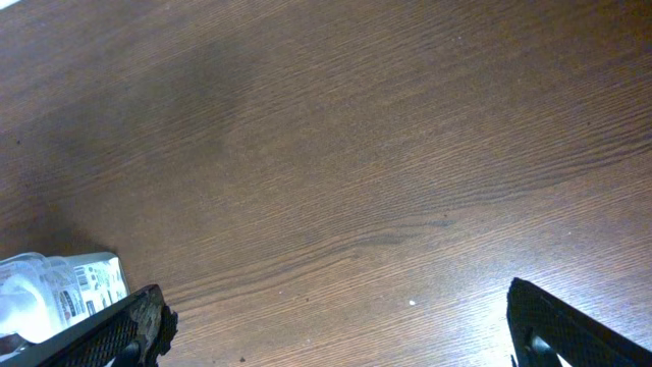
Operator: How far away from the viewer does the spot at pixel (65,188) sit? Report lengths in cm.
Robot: 37.3 cm
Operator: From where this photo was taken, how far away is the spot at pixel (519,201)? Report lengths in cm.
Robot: 31.6 cm
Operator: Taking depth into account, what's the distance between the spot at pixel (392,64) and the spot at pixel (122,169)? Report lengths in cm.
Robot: 31.5 cm
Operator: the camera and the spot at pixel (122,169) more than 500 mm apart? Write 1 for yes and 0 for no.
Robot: 0
